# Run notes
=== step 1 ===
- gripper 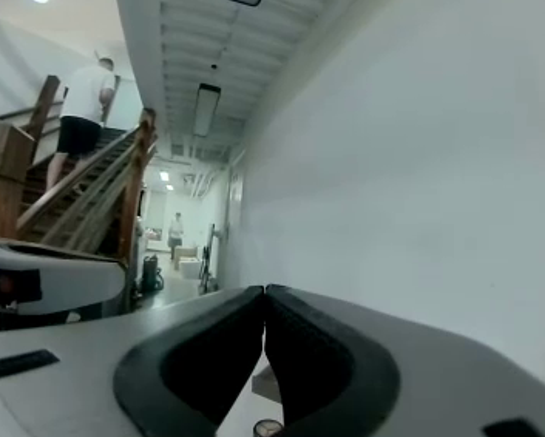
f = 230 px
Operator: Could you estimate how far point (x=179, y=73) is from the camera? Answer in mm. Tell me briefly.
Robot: Approximately 2405 millimeters.
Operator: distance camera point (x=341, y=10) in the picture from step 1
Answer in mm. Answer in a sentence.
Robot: The camera is 1161 millimeters from point (x=341, y=10) in the picture from step 1.
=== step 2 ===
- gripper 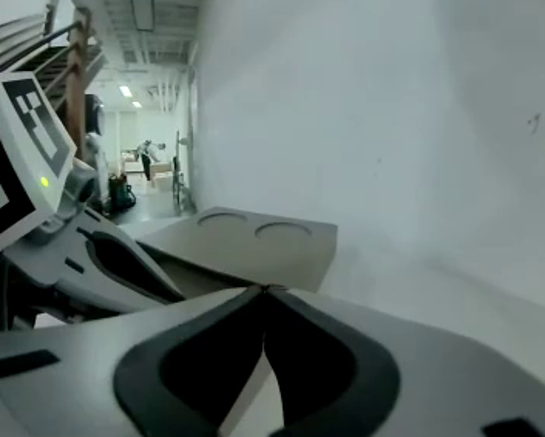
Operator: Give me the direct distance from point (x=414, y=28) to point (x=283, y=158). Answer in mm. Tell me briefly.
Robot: Just about 538 millimeters.
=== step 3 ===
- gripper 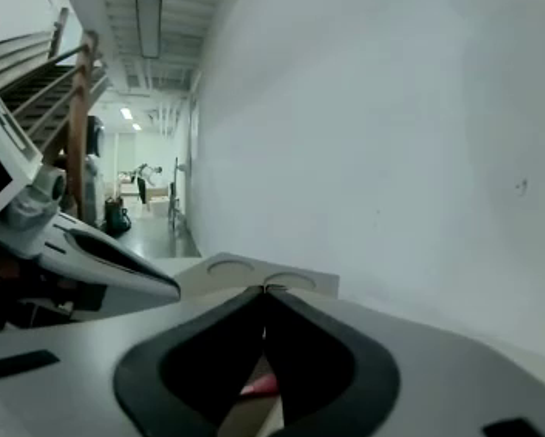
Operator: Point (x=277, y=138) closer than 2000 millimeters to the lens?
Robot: yes
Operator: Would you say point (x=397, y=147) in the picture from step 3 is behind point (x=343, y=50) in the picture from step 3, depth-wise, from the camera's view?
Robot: no
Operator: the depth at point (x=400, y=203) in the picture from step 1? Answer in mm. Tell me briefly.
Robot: About 748 millimeters from the camera.
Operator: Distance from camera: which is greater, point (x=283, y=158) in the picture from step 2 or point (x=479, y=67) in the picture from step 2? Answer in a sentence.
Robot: My answer is point (x=283, y=158) in the picture from step 2.
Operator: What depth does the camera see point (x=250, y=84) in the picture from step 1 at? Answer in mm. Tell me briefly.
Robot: Roughly 2610 millimeters from the viewpoint.
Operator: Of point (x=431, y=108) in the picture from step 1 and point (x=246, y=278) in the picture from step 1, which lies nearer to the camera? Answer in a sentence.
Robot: The closer one is point (x=431, y=108) in the picture from step 1.
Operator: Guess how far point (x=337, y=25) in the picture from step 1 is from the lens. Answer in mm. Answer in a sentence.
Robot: It's roughly 1200 millimeters from the lens.
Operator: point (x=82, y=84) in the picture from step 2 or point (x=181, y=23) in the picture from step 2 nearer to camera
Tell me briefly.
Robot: Point (x=82, y=84) in the picture from step 2, it seems.
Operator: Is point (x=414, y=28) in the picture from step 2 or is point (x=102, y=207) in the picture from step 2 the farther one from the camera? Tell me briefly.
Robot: Farther: point (x=102, y=207) in the picture from step 2
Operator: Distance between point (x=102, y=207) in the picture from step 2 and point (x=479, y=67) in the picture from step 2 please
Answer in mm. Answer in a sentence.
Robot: The distance is about 3418 millimeters.
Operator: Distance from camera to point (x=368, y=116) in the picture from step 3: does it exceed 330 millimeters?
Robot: yes
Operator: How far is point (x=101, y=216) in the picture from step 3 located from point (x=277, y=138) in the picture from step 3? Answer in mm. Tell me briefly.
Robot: About 3166 millimeters.
